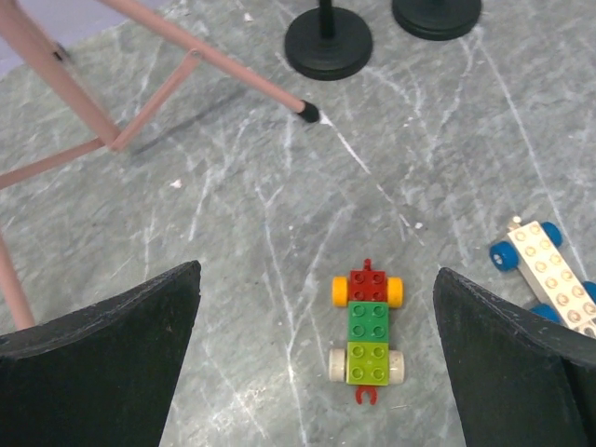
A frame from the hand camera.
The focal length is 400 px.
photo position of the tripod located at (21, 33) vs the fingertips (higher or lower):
higher
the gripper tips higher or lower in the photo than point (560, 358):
higher
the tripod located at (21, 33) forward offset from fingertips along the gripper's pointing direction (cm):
20.2
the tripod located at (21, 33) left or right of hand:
left
